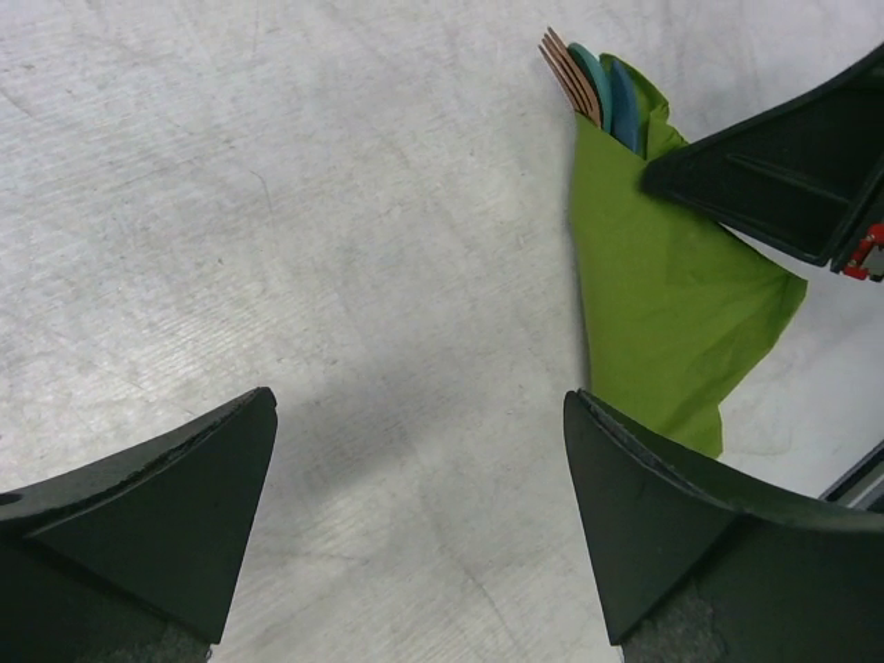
Along the gripper's pointing direction, the green napkin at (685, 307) lies ahead of the fingertips by 9 centimeters.
As far as I can tell, the fork is 26 centimeters from the camera.
For the fingers to line up with the fork, the hand should shift 7 centimeters to the right.
